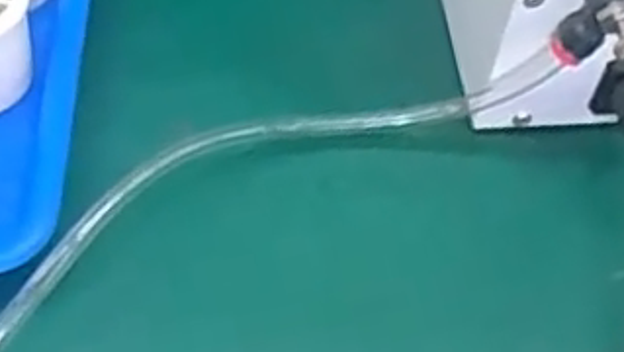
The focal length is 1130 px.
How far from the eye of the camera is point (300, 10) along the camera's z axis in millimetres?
538

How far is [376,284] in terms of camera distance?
1.591 ft

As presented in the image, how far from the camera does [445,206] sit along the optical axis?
1.622ft

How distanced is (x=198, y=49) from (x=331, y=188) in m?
0.094

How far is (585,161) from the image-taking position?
0.504m

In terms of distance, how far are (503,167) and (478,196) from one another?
0.056ft

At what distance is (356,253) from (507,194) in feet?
0.227

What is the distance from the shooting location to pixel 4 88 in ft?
1.560

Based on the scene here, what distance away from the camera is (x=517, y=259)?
1.602 ft

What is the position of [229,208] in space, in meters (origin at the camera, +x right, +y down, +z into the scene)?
(-0.034, 0.014, 0.474)

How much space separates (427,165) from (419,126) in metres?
0.017

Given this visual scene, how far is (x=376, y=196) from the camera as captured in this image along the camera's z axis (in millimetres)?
492

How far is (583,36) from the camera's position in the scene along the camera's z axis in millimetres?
444

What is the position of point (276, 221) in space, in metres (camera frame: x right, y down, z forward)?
(-0.015, 0.019, 0.481)

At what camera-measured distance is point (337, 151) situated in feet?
1.609

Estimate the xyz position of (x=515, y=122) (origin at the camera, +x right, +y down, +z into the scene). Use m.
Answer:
(0.086, -0.023, 0.501)

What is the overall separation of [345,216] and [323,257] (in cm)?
2.0
